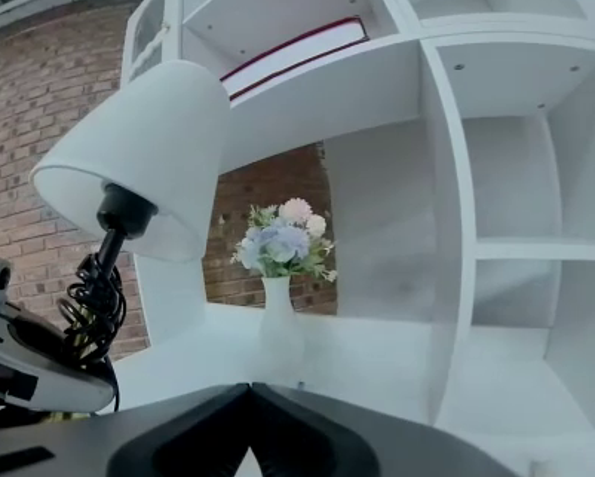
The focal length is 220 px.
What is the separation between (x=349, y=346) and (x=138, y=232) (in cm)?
49.5

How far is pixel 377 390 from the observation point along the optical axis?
33.8 centimetres

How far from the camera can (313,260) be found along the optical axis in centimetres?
41.7

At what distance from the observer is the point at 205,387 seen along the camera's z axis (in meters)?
0.36

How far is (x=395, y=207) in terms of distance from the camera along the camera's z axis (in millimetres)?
813

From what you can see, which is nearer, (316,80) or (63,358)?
(63,358)

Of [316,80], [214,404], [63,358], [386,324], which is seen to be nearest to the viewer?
[214,404]

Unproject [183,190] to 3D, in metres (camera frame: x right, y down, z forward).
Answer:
(-0.076, -0.034, 0.140)

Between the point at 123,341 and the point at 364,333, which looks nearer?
the point at 364,333

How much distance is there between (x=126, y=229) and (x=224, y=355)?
451 millimetres

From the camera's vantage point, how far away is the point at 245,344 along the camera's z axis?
0.55 metres

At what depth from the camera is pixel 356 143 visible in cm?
92.2

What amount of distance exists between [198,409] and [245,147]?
1.747 ft

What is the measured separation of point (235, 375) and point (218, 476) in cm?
40.5

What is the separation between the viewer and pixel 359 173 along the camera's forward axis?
0.94m

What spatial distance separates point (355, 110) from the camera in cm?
40.3

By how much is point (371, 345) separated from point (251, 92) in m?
0.54

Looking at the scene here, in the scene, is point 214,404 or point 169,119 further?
point 169,119

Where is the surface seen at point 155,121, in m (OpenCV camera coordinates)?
(-0.094, -0.086, 0.131)

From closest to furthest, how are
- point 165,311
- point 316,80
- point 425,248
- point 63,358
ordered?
1. point 63,358
2. point 316,80
3. point 165,311
4. point 425,248

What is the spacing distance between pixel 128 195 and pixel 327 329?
19.46 inches

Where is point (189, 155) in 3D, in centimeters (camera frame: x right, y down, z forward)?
(-7.6, -6.3, 15.0)

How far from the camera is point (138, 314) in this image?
691 mm
